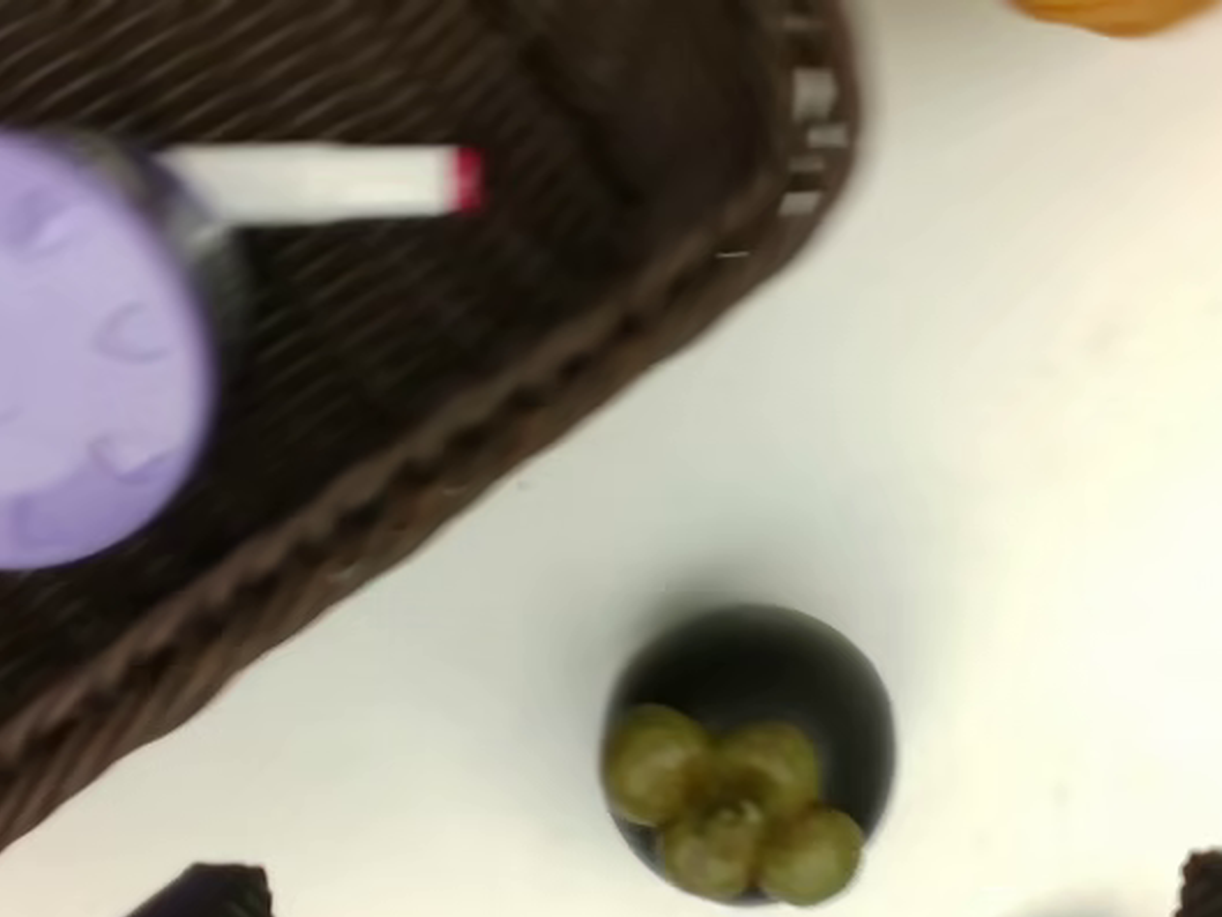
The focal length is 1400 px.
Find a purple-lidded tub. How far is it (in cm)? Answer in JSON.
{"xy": [72, 345], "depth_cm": 23.4}
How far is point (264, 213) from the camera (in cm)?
27.8
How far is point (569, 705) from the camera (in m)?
0.305
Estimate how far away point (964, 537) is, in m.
0.303
